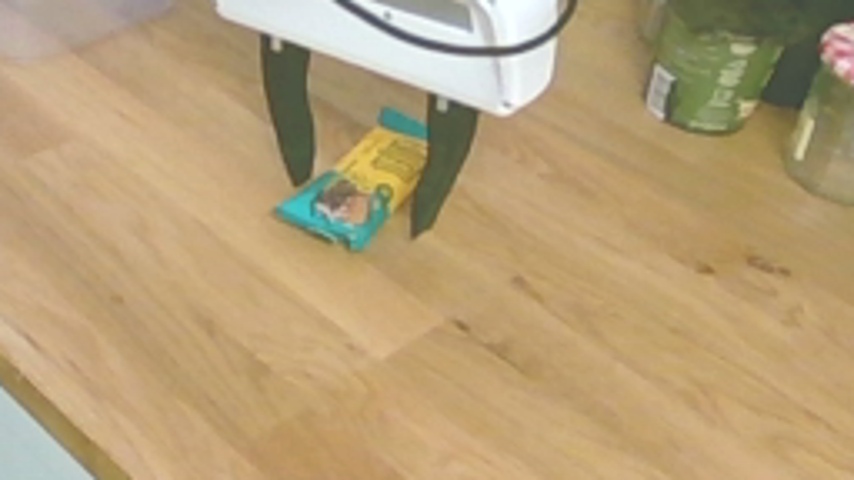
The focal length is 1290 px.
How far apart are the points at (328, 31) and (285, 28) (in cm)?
3.1
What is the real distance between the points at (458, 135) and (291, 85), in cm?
10.4
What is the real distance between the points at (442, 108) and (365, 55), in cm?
4.9
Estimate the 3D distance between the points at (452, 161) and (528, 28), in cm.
10.4
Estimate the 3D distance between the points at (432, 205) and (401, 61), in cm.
8.7
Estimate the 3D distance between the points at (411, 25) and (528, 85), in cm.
6.6
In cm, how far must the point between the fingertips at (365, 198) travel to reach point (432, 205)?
5.6
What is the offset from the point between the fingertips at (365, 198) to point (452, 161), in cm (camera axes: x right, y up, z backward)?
4.1, 1.8, 5.5
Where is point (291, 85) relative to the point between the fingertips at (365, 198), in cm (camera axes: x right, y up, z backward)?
-4.3, 6.4, 1.9
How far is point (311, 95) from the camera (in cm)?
73.9
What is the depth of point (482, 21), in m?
0.614
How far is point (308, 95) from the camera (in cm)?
73.6
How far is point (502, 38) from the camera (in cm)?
60.6
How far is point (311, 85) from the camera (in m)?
0.735
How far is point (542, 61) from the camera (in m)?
0.627
